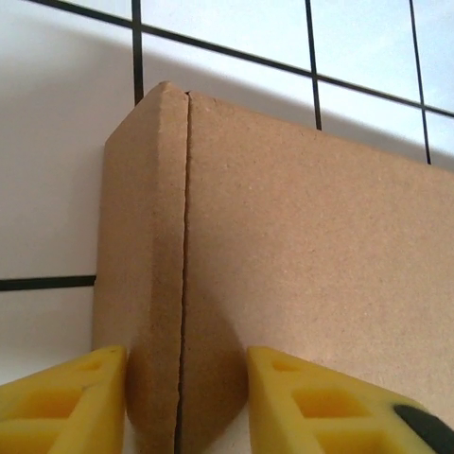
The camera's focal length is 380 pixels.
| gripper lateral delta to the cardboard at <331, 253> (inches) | right 1.7 |
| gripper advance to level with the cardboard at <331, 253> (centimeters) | 2.5 |
